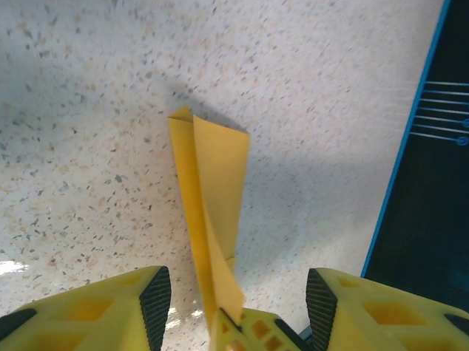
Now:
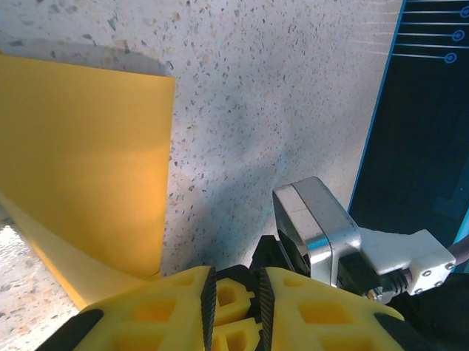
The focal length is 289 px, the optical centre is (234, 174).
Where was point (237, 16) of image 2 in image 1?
[273, 99]
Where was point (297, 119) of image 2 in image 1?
[312, 173]
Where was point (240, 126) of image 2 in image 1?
[267, 170]
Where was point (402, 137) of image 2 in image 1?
[417, 207]
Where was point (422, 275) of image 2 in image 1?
moved
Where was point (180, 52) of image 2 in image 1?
[236, 118]
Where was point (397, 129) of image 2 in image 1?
[413, 199]
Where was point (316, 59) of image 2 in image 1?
[331, 130]
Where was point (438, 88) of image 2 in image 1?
[451, 165]
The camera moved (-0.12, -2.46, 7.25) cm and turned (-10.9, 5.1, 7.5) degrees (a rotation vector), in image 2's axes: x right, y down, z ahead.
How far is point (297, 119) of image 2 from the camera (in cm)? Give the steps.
In image 1: (312, 173)
Lens distortion: small
Without the rotation = (312, 173) rotated by (10.9, -5.1, -7.5) degrees = (282, 109)
Disparity in x = 282 - 297 = -15 px
Pixels from centre = 282 - 234 = 48 px
Depth = (focal length * move right - pixels from centre * move ahead) / disparity = (289 * (-0.12) - 48 * 7.25) / (-15) = (-34.68 - 348) / (-15) = -382.68 / (-15) = 25.5 cm
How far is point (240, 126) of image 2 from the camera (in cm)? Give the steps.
In image 1: (267, 170)
Lens distortion: small
Without the rotation = (267, 170) rotated by (10.9, -5.1, -7.5) degrees = (237, 112)
Disparity in y = 112 - 126 = -14 px
Pixels from centre = 112 - 174 = -62 px
Depth = (focal length * move down - pixels from centre * move ahead) / disparity = (289 * (-2.46) - (-62) * 7.25) / (-14) = (-710.94 - (-449.5)) / (-14) = -261.44 / (-14) = 18.7 cm
